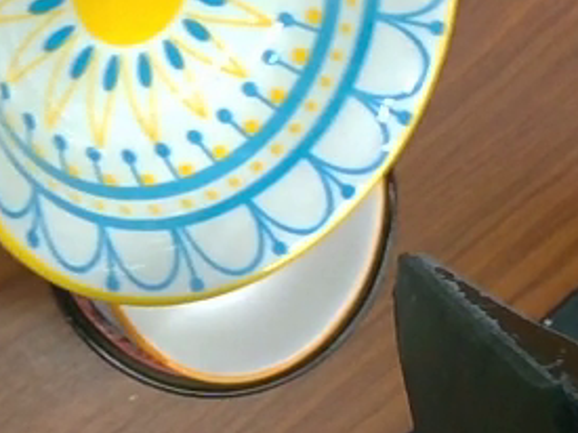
Prompt: What is the depth value of point (112, 122)? Report lengths in millimeters. Answer in JSON.
Response: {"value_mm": 195}

Prompt: How far away does point (13, 396) sit from the point where this was shot? Report lengths in millimeters. Answer in JSON.
Response: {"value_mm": 309}

Prompt: Measured from the camera, is point (473, 38) farther than point (238, 278)? Answer in JSON.
Response: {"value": true}

Prompt: Is the gap between the camera and point (442, 83) smaller than 200 mm? Answer in JSON.
Response: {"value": false}

Prompt: Work out how far point (450, 427) is from the camera's viewpoint. Report lengths in millimeters. Answer in JSON.
Response: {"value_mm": 122}

Prompt: How much distance separates the camera from point (177, 158)? Report lengths in millimeters. Answer in JSON.
Response: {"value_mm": 201}

Prompt: Estimate how far point (177, 158) lies from point (238, 278) in the physical scene. Report lengths in millimeters. Answer in JSON.
Response: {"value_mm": 35}

